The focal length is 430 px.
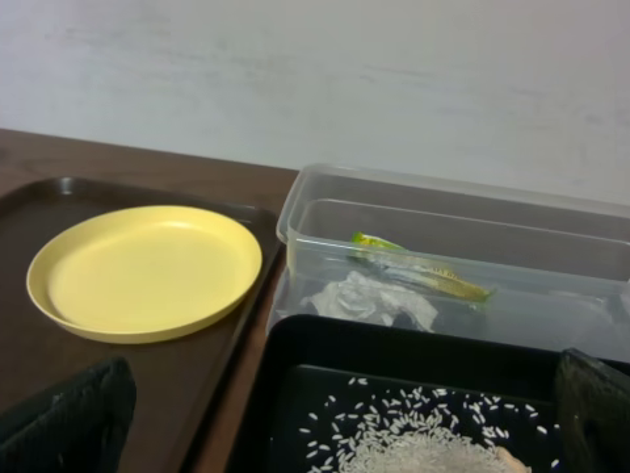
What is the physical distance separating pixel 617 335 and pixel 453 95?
336 millimetres

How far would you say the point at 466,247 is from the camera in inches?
15.34

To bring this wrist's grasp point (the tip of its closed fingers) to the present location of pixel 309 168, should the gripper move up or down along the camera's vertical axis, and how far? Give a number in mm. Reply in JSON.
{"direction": "up", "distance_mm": 93}

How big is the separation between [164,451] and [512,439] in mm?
216

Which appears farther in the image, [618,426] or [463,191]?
[463,191]

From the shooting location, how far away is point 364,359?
0.303m

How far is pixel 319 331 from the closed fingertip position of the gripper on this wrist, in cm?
20.6

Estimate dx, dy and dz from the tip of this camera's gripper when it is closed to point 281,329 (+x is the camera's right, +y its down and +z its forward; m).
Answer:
(-0.027, 0.028, 0.197)

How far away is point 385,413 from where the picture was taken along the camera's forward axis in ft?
0.926

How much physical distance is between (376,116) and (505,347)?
1.203ft

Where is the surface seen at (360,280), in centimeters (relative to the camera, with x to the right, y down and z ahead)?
(3.4, 3.3, 32.0)

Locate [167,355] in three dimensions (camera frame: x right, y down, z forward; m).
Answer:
(-0.106, 0.085, 0.311)

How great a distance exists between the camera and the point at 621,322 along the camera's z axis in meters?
0.312

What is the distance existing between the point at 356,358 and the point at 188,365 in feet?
0.390

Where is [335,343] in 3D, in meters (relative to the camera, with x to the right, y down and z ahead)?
(0.015, 0.075, 0.301)

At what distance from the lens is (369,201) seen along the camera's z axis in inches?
14.76

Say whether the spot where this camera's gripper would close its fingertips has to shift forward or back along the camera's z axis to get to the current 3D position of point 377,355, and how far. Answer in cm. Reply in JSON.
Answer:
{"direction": "forward", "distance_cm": 20.5}

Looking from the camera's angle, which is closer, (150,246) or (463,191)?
(463,191)

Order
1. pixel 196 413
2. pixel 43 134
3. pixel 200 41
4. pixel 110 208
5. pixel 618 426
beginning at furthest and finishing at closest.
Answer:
pixel 43 134, pixel 200 41, pixel 110 208, pixel 196 413, pixel 618 426

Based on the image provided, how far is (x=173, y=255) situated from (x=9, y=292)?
0.424 feet

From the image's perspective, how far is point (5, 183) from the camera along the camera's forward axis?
0.514 meters

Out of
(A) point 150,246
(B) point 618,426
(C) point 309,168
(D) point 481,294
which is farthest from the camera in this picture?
(A) point 150,246

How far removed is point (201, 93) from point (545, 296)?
486 mm

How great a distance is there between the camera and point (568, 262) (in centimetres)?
38.7

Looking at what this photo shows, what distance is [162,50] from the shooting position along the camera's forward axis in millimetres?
560

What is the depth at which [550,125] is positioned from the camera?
52.9 cm

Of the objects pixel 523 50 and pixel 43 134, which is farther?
pixel 43 134
